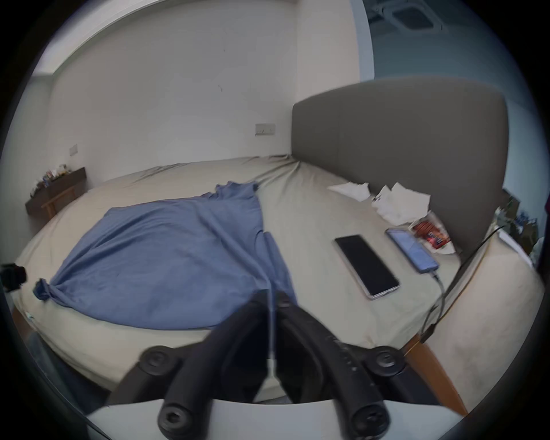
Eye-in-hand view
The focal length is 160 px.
Of pixel x=393, y=312 and pixel x=298, y=204, the camera is closer to pixel x=393, y=312.
The range from the camera to pixel x=358, y=294 is 228 millimetres.
Pixel x=390, y=151 lies at roughly 449 millimetres from the camera.
Pixel x=236, y=296 sits 202 millimetres from the camera.
Of pixel x=185, y=114 and pixel x=286, y=221, the one with the larger depth is pixel x=185, y=114.
Between pixel x=286, y=221 and pixel x=390, y=151, the distance is 454 millimetres.
